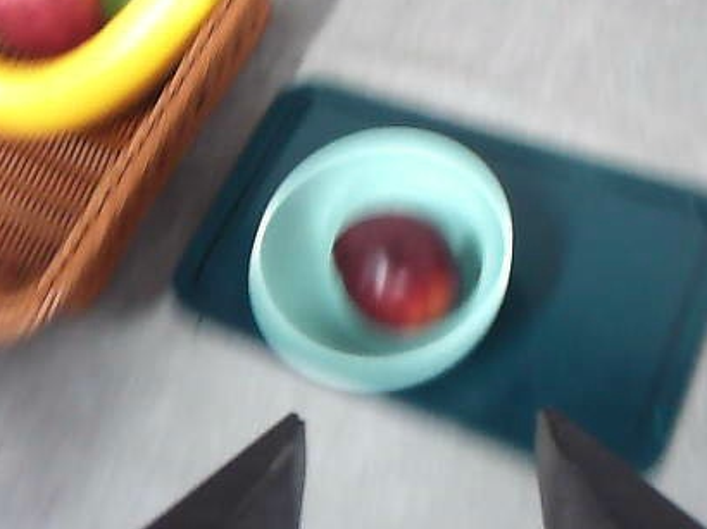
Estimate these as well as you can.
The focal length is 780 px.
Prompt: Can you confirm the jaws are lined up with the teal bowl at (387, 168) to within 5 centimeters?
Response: yes

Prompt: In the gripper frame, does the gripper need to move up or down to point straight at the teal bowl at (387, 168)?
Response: In the gripper's own frame, pointing straight at the teal bowl at (387, 168) requires the gripper to move down.

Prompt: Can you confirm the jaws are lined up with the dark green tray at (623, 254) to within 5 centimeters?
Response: no

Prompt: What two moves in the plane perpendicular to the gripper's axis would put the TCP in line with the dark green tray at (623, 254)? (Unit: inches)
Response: Go 4.0 inches to the right and 2.8 inches down.

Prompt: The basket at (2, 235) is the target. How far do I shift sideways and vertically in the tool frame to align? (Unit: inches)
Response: To line the gripper up with the basket at (2, 235) in its own frame, it should move 9.4 inches to the left and 3.3 inches down.

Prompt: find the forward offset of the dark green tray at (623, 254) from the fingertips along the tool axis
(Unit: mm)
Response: 257 millimeters from the fingertips.

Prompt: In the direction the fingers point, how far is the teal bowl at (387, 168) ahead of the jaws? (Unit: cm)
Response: Around 26.3 centimeters to go.

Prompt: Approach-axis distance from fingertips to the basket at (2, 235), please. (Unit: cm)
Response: 32.0 centimeters.

